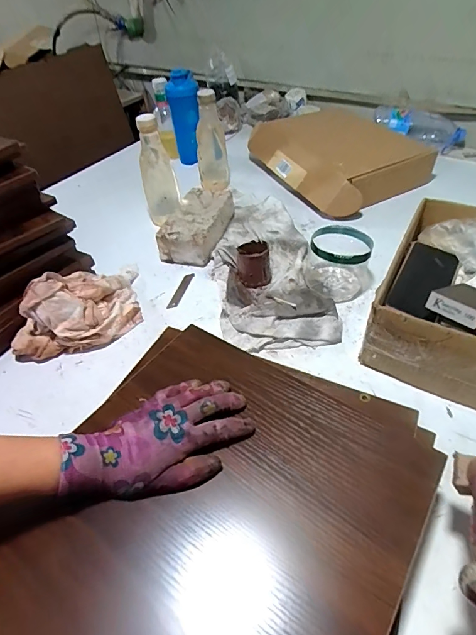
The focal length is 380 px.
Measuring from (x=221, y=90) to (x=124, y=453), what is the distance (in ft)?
4.38

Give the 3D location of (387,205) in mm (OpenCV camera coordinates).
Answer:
(355, -265, 906)

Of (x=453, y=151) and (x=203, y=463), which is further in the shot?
(x=453, y=151)

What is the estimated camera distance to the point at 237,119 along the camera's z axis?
1.26 metres

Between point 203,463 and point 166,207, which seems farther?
point 166,207

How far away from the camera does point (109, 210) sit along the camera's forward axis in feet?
4.81

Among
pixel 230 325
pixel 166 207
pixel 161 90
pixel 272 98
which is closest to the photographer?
pixel 230 325

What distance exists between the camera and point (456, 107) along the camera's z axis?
106.1 centimetres

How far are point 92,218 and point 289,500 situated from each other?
1.38 m

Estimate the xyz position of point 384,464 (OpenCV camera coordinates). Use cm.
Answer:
(14.9, 14.9, 38.8)

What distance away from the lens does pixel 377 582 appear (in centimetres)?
31.4

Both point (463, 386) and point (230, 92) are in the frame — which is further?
point (230, 92)

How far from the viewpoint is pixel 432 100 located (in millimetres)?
1072

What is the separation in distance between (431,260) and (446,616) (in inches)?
18.96

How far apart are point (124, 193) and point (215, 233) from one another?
77.8 centimetres

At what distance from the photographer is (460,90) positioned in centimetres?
102.9

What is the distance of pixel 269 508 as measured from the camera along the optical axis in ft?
1.19

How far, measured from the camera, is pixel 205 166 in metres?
0.99

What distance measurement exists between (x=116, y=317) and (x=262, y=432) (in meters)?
0.35

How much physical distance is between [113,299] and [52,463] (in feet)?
1.27

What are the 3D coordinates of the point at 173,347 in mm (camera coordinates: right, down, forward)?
(-88, 41, 517)

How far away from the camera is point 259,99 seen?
1.30 meters

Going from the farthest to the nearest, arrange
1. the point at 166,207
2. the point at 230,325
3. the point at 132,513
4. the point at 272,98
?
the point at 272,98 → the point at 166,207 → the point at 230,325 → the point at 132,513
